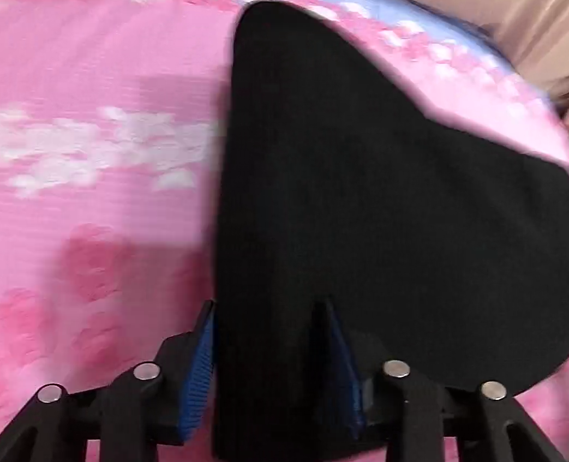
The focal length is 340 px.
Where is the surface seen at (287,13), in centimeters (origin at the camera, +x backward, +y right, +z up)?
(-21.0, 0.4, 15.9)

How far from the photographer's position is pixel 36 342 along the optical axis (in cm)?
11.3

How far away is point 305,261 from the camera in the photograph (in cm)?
14.2

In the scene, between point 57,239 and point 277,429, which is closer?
point 277,429

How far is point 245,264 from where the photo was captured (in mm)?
134

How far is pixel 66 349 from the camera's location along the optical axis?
117mm

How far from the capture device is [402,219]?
17.5 cm

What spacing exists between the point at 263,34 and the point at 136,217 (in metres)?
0.14

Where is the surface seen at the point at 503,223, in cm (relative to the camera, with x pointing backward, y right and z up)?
(-20.3, 15.6, 0.4)

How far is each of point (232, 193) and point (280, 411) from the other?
0.310 feet

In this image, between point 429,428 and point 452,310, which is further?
point 452,310

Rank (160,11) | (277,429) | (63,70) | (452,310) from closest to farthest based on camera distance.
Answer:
(277,429)
(452,310)
(63,70)
(160,11)

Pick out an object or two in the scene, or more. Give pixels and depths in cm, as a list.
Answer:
- black pants (380, 193): 17.6 cm
- pink flowered bedsheet (25, 139): 15.5 cm

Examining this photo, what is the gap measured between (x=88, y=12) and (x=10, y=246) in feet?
0.82

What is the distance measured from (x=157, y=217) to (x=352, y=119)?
12.4cm

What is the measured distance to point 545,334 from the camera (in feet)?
0.59

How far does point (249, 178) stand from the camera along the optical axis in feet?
0.50

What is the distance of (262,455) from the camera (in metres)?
0.11
